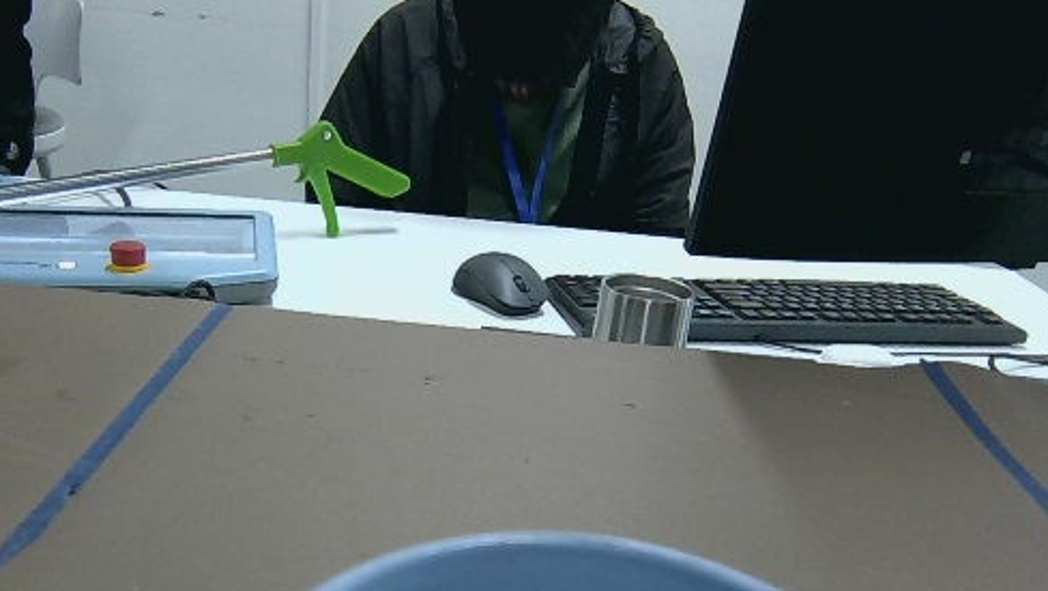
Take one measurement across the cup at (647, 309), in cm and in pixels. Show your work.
Real span ≈ 5.4 cm
Endpoints: (597, 305), (689, 314)
Span in pixels = √((689 - 597)² + (314 - 305)²) = 92 px
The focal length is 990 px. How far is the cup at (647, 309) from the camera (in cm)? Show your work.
Depth = focal length · real span / span in pixels = 990 · 5.4 / 92 = 58.1 cm
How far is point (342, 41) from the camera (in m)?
2.266
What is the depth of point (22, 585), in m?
0.317
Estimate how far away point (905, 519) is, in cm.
40.7
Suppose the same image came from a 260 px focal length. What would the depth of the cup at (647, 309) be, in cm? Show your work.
Depth = focal length · real span / span in pixels = 260 · 5.4 / 92 = 15.3 cm
